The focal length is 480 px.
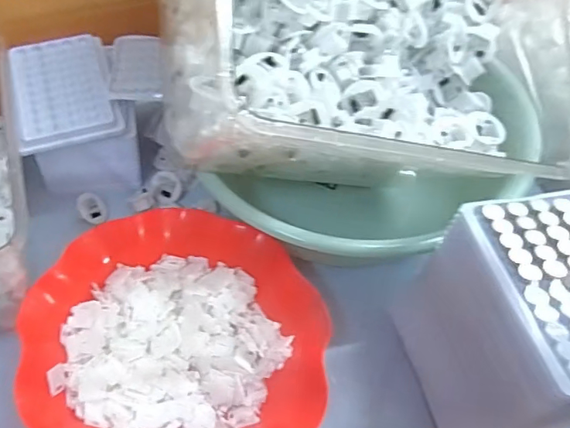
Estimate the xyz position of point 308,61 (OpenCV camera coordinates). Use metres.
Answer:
(0.013, -0.117, 0.410)

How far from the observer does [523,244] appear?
0.329 m

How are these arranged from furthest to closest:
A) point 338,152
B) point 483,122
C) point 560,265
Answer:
point 483,122
point 338,152
point 560,265

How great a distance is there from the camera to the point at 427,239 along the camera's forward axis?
379 millimetres

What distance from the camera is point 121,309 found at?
365mm

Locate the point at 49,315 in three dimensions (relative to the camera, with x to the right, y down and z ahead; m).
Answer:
(-0.189, 0.081, 0.352)

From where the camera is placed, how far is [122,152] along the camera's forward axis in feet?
1.492

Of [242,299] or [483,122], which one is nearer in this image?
[242,299]

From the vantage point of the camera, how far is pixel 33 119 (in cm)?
41.2

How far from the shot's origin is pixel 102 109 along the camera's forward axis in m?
0.429

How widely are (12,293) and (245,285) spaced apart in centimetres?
18.9

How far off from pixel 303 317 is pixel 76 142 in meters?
0.252

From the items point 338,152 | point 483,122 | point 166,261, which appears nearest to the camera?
point 338,152

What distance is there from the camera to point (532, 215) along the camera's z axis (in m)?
0.354

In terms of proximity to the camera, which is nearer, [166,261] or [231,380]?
[231,380]

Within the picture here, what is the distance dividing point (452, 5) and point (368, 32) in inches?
3.27

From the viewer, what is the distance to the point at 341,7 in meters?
0.416

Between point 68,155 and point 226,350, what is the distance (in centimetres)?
23.9

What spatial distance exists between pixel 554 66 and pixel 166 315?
0.445 m

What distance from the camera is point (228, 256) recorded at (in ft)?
1.347

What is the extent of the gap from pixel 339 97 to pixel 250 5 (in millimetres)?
99

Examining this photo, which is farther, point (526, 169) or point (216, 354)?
point (526, 169)

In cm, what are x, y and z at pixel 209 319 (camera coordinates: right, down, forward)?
(-6.3, 8.7, 38.2)
